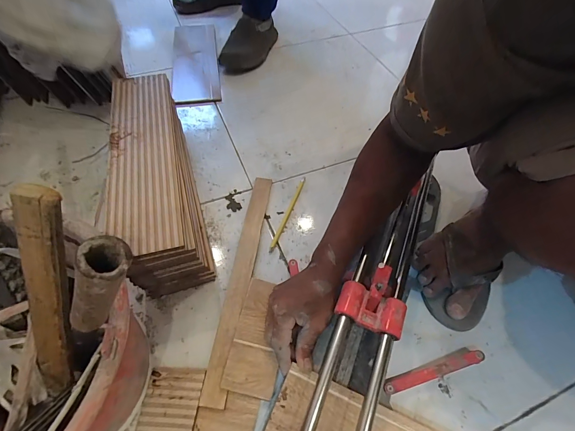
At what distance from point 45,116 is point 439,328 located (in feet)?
3.099

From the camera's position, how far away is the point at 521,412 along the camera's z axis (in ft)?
1.338

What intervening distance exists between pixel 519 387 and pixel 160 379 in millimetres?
498

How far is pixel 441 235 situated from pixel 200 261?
1.281 feet

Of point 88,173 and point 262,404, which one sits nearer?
point 262,404

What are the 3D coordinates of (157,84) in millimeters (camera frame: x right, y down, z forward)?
(-247, -248, 573)

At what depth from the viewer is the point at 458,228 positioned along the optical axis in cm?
51.0

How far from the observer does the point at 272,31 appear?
935 mm

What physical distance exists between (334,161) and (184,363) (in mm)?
474

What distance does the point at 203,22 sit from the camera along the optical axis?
101.6 centimetres

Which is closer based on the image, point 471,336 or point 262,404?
point 262,404

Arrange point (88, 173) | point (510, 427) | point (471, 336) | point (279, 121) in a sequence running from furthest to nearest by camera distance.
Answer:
1. point (279, 121)
2. point (88, 173)
3. point (471, 336)
4. point (510, 427)

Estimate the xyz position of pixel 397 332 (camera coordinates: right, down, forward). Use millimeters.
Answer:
(136, 145, 374)

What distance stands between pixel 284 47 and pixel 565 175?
908 mm

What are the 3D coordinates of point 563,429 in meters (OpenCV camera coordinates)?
(0.362, 0.281, 0.397)

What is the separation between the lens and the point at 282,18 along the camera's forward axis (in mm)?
1036

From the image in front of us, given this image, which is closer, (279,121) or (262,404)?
(262,404)

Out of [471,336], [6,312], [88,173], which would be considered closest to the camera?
[6,312]

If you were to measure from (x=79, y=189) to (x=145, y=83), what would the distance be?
24.8 cm

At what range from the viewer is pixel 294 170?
2.112ft

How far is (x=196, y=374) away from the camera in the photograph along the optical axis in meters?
0.409

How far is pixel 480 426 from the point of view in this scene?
397 mm

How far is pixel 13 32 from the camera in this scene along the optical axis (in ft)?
1.483
